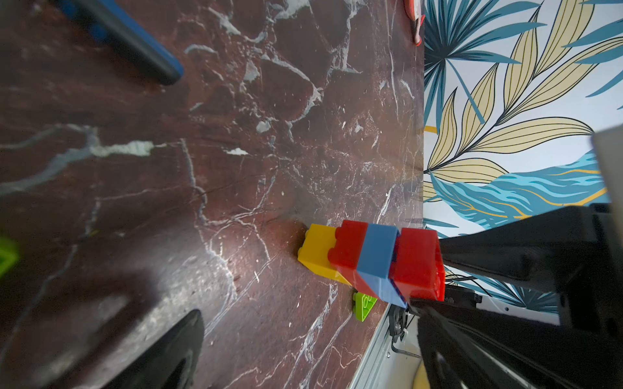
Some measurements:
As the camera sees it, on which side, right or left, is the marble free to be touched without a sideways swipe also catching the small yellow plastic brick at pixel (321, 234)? left
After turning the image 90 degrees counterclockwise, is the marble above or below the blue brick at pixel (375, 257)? below
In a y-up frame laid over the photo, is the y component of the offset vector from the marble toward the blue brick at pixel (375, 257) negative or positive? negative
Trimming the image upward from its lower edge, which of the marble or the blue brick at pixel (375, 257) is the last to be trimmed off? the marble
